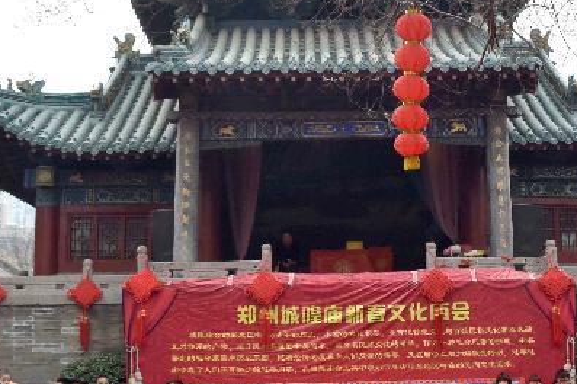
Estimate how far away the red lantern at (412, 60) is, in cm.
816.4
